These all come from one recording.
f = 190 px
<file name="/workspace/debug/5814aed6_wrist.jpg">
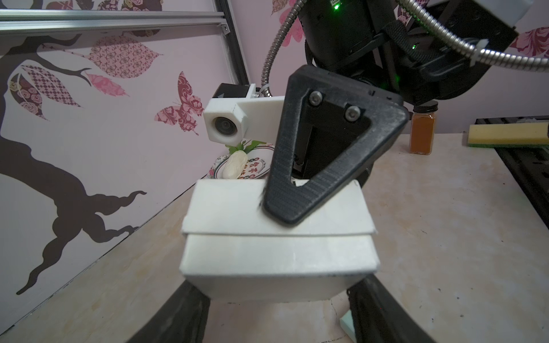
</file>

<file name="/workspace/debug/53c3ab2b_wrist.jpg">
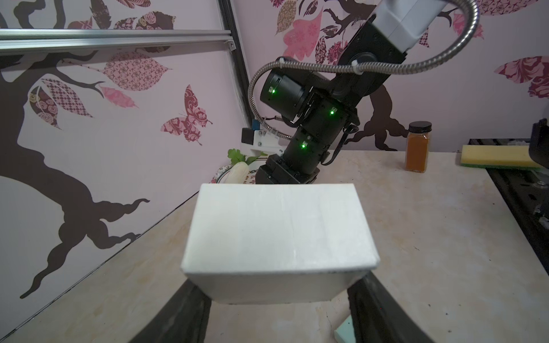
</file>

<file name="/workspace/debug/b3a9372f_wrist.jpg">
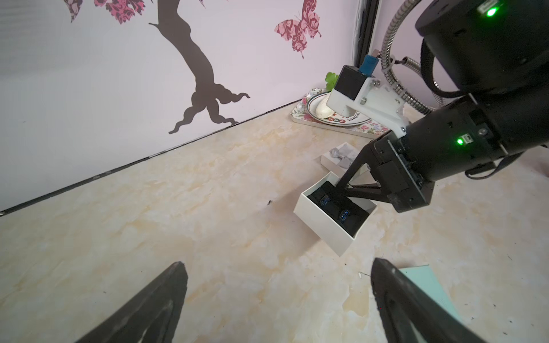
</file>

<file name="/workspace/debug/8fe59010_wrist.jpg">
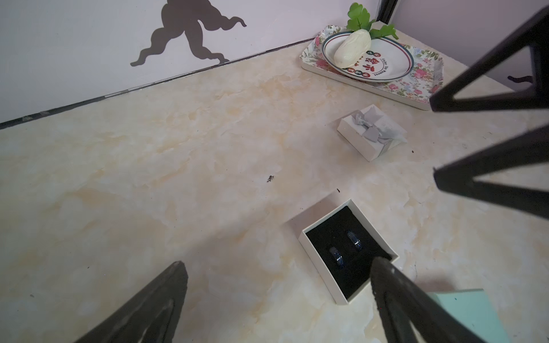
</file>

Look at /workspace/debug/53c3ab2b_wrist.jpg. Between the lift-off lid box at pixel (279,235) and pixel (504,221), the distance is 45 cm.
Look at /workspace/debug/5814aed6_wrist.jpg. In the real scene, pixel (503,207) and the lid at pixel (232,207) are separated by 43 cm, point to point.
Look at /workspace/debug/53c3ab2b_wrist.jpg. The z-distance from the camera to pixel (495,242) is 29 cm.
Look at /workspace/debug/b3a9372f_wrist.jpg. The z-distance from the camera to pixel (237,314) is 25 cm.
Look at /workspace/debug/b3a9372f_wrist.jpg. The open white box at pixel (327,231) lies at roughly 22 cm from the camera.
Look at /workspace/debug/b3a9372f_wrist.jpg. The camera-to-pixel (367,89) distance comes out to 20 cm.
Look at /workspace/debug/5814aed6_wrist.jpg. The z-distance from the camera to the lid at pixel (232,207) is 8 cm.
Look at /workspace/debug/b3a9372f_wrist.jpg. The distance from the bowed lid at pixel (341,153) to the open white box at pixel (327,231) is 24 cm.
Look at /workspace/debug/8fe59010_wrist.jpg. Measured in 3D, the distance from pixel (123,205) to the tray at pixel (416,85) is 56 cm.
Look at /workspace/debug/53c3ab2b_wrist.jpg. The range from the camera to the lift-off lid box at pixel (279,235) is 7 cm.
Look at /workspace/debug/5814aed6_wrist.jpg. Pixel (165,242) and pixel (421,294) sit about 44 cm from each other.
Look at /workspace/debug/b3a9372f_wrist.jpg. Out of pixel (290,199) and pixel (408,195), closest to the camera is pixel (408,195).
